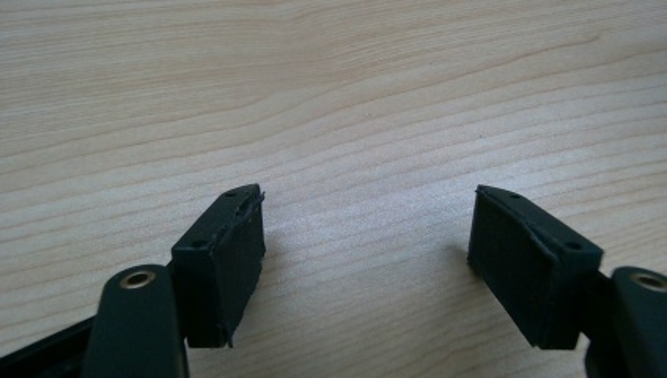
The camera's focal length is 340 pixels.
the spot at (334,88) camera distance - 14.5 centimetres
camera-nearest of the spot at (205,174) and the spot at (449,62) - The spot at (205,174)
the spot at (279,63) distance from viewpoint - 15.2 centimetres
